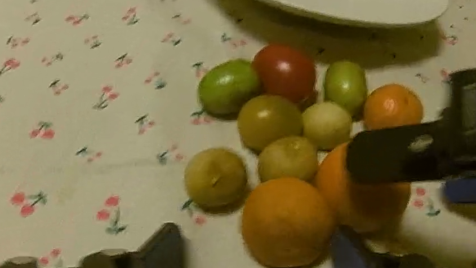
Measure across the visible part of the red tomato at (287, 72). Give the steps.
Actual span ≈ 3.6 cm
Edge pixels: (253, 61), (315, 82)
Span in pixels = sqrt((315 - 253)^2 + (82 - 61)^2) = 65 px
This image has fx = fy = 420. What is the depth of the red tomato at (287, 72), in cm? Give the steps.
Distance = focal length * actual span / span in pixels = 420 * 3.6 / 65 = 23.3 cm
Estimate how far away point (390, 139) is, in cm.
11.6
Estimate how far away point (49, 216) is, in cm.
16.4
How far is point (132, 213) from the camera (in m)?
0.172
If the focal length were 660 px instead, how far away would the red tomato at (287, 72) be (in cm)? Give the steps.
Distance = focal length * actual span / span in pixels = 660 * 3.6 / 65 = 36.6 cm
